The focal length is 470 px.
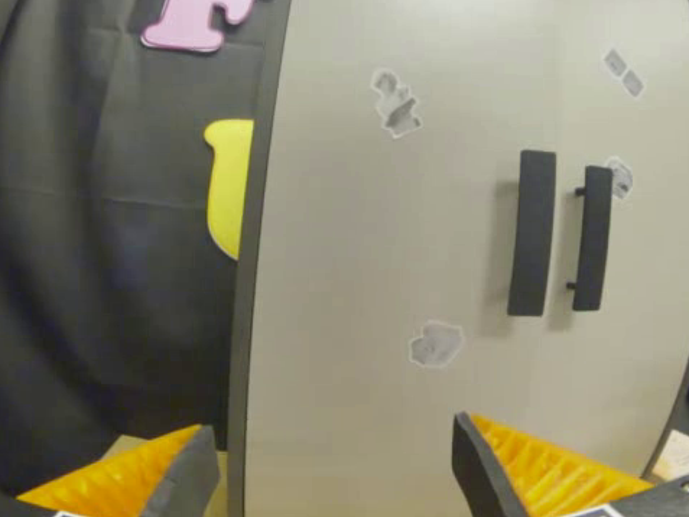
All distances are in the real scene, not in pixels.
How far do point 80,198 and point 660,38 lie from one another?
2.871 feet

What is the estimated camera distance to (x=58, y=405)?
26.01 inches

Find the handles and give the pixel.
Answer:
(533, 234)

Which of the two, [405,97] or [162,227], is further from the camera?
[162,227]

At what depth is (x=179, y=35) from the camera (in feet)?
2.375

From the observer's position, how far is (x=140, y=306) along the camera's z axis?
70.7 centimetres

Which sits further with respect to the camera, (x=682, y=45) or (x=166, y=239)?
(x=166, y=239)

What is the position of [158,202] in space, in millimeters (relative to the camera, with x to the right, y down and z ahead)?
(-310, -98, 718)

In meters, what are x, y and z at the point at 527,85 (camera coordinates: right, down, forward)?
(0.165, -0.168, 0.358)

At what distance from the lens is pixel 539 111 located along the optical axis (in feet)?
1.186

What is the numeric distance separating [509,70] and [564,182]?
0.404 ft

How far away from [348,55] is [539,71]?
0.176 m

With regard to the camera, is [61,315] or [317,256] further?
[61,315]

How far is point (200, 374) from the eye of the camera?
731mm

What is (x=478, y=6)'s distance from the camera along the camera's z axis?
1.132ft

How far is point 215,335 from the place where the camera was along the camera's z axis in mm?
737

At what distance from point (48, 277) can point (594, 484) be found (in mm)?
789

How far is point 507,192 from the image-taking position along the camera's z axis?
363 mm
